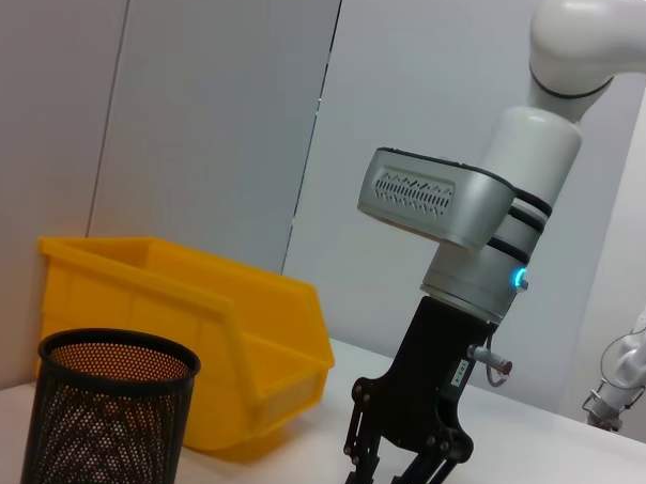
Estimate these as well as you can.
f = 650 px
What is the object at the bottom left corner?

It is a black mesh cup, like a pen holder.

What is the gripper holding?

Nothing that can be seen.

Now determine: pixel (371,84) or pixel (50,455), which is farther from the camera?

Pixel (371,84) lies farther out.

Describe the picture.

A white and grey robot arm with a black gripper reaches down to a white table, with a yellow plastic bin and a black mesh cup to its left.

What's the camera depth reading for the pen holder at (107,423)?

12.3 inches.

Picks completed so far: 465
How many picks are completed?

465 picks

